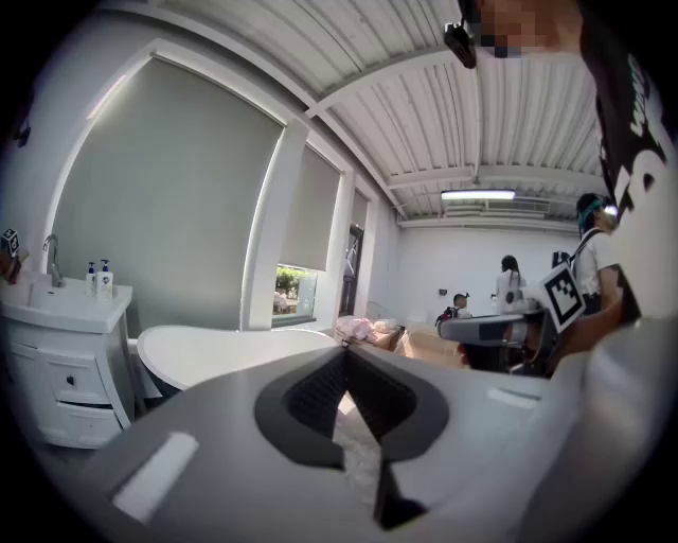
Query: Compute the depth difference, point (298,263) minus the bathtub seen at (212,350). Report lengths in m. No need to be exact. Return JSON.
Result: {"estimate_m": 0.8}
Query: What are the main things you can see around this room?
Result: There is a white bathtub, a sink cabinet with a faucet and pump bottles, windows with grey blinds, a ceiling light and several people.
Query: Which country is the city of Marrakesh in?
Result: Marrakesh is in Morocco.
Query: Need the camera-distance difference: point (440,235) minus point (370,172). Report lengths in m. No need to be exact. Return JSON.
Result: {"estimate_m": 1.1}
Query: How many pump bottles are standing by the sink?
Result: Two bottles
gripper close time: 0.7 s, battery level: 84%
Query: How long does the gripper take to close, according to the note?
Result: 0.7 s
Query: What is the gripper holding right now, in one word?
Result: Nothing
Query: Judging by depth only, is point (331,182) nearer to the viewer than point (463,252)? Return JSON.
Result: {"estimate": true}
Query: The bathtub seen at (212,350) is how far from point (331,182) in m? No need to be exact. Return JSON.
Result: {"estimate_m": 2.1}
